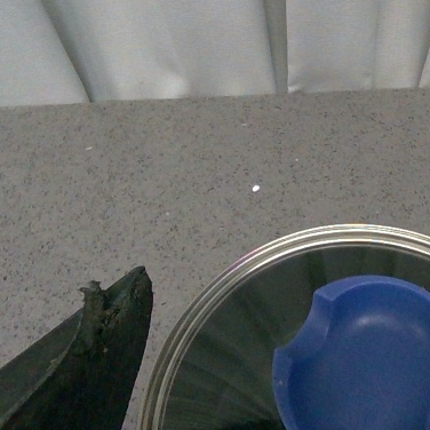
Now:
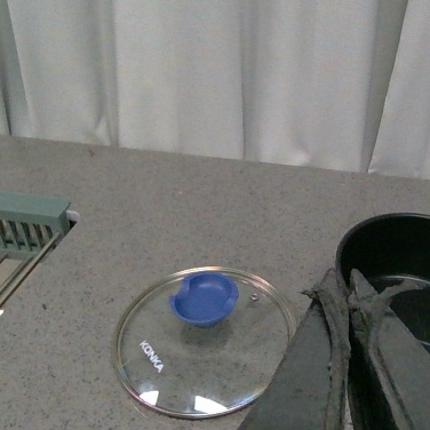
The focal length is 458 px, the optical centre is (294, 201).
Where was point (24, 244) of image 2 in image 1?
out of view
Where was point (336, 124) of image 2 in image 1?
[212, 20]
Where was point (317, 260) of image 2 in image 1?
[186, 302]
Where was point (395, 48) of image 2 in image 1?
out of view
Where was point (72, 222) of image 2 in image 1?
out of view
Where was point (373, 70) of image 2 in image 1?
out of view
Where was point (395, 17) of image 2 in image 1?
out of view
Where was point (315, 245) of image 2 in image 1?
[185, 267]
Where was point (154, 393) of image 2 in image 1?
out of view
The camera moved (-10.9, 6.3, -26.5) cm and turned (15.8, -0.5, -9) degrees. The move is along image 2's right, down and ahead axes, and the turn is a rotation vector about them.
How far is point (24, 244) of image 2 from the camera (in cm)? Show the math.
In image 1: out of view, so can't triangulate
Estimated depth ≈ 61.5 cm
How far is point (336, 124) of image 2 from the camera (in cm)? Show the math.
In image 1: (212, 20)
Lens distortion: small
With the camera's turn undone = (212, 20) rotated by (-15.8, 0.5, 9) degrees = (239, 145)
Parallax in x = 239 - 336 = -97 px
Pixels from centre = 239 - 294 = -55 px
Depth = (focal length * move right - pixels from centre * move ahead) / parallax = (458 * (-10.9) - (-55) * (-26.5)) / (-97) = (-4992.2 - 1457.5) / (-97) = -6449.7 / (-97) = 66.5 cm
